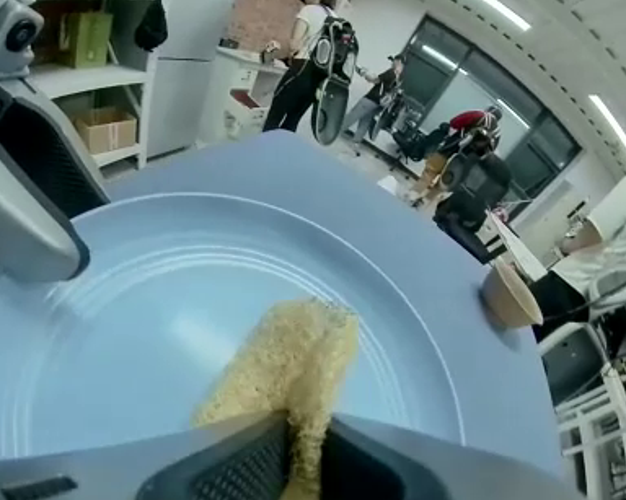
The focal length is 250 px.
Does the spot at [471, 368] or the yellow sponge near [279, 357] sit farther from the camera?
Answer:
the spot at [471, 368]
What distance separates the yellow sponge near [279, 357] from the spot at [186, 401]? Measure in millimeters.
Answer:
51 mm
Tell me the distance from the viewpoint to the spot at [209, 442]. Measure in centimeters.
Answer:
5.6 cm
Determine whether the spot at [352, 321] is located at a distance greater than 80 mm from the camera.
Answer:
yes
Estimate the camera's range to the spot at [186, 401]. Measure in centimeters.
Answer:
9.4 cm
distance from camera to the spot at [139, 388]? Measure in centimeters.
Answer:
8.8 cm
